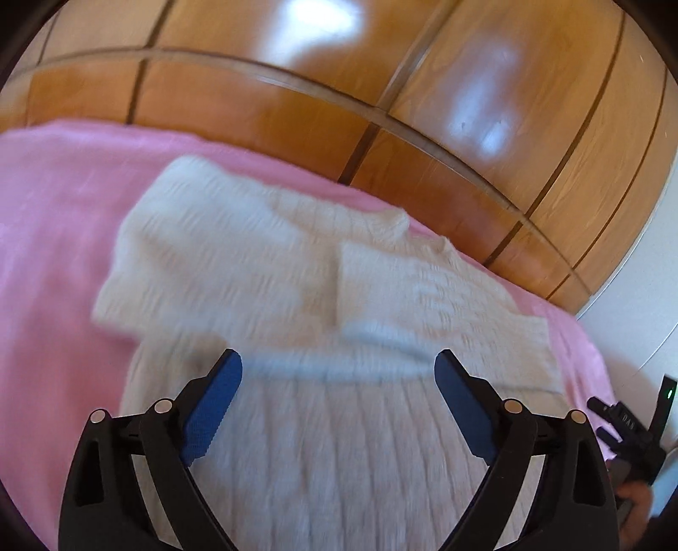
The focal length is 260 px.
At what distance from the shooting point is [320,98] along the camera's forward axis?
0.293 meters

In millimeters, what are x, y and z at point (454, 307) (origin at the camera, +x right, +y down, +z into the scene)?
(105, 25, 219)

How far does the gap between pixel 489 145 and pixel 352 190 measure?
257 millimetres

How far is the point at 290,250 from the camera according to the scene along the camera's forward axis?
0.178 meters

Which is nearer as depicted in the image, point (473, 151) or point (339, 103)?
point (339, 103)

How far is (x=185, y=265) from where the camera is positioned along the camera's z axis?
120 mm

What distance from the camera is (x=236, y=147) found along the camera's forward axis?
319 mm

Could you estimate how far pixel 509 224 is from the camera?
47.0 centimetres

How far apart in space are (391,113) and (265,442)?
0.392 metres

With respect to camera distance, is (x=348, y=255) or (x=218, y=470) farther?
(x=348, y=255)

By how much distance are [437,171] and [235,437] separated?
1.419 ft

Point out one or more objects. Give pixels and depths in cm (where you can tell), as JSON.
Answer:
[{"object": "pink bedspread", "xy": [50, 237]}, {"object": "cream knitted sweater", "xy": [270, 271], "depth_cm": 15.7}, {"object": "polished wooden headboard", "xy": [296, 97], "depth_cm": 28.7}]

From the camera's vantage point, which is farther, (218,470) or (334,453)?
(334,453)

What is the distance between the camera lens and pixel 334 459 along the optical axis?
9.8cm

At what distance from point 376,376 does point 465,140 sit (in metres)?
0.393

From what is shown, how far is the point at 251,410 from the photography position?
0.103m

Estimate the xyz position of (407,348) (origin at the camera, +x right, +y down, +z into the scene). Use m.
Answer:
(0.045, 0.044, 0.159)

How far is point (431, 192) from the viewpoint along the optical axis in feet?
1.338
